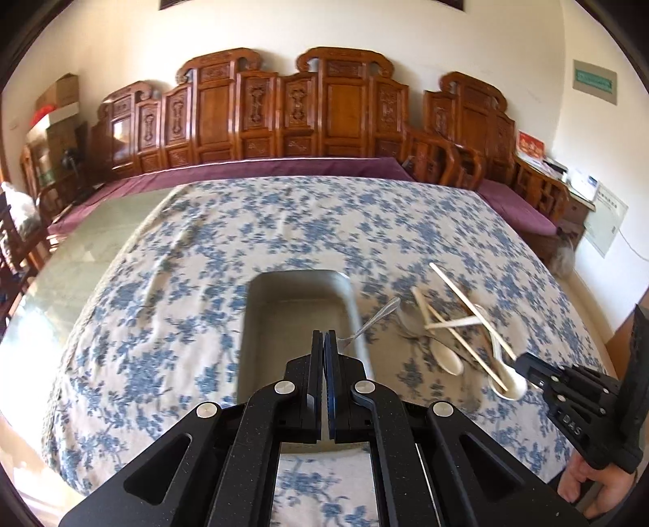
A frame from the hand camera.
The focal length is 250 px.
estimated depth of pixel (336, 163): 1119 mm
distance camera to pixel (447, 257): 431 mm
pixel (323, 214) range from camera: 519 mm
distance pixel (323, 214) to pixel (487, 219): 464 mm
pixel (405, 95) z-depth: 1048 mm
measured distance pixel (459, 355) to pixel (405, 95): 1360 mm
